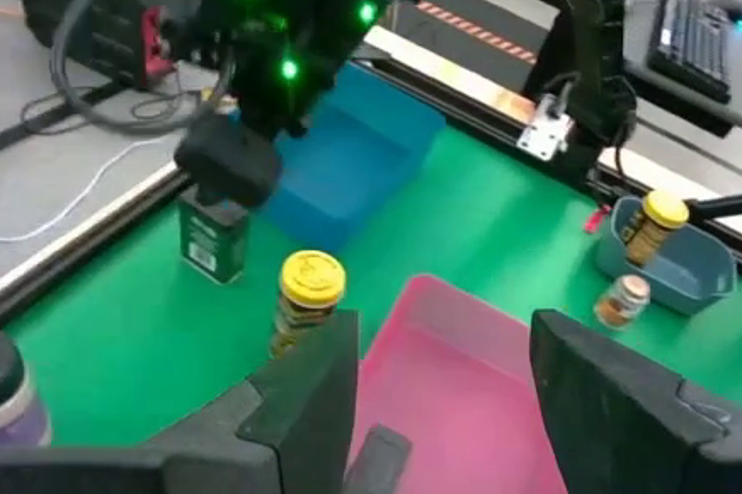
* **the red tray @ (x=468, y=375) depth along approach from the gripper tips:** 35.3 centimetres
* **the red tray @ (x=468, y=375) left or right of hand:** right
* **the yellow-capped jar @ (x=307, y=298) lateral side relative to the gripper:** left
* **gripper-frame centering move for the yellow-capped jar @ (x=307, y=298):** 7.8 centimetres left; 13.0 centimetres down
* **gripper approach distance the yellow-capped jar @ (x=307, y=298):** 27.4 centimetres
